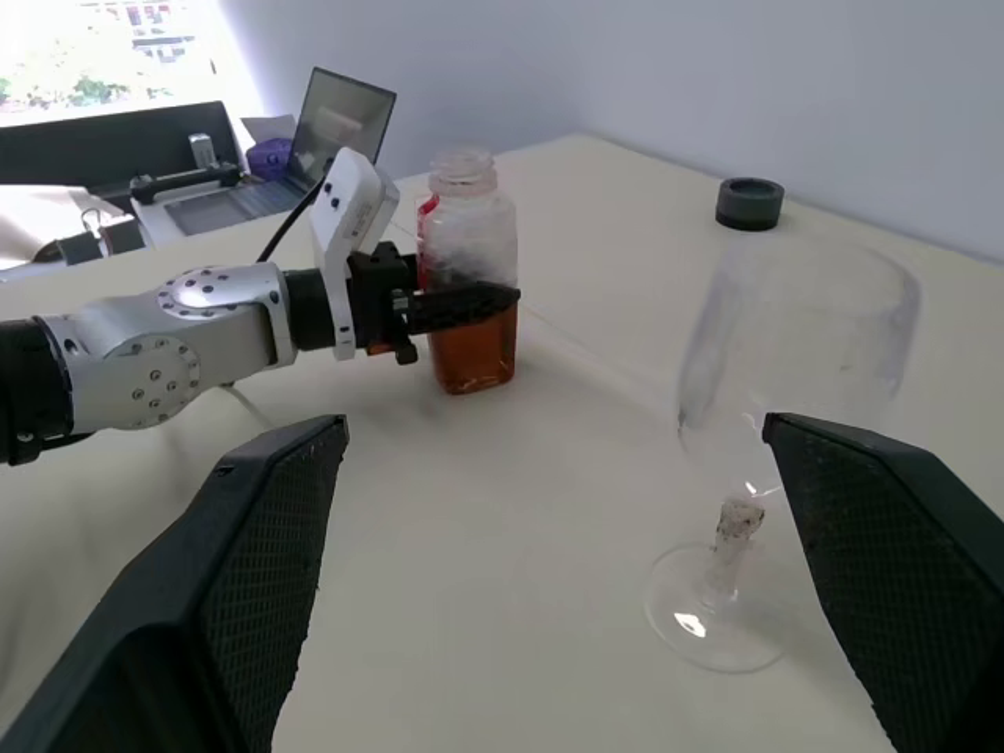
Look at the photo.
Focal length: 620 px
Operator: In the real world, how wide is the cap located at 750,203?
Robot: 0.056 m
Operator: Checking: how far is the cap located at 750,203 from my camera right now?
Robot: 0.582 m
